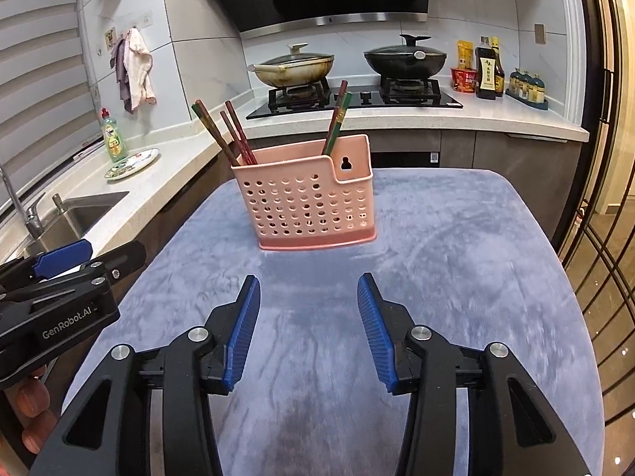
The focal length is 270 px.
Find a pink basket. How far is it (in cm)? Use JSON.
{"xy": [305, 199], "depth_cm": 36.4}
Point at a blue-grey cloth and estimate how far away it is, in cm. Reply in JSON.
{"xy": [461, 252], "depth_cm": 33.9}
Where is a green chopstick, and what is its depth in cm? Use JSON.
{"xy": [347, 98], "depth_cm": 28.7}
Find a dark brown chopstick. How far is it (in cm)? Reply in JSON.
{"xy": [198, 108], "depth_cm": 30.2}
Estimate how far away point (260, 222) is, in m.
0.399
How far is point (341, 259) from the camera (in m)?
0.379
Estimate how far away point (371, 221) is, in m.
0.385
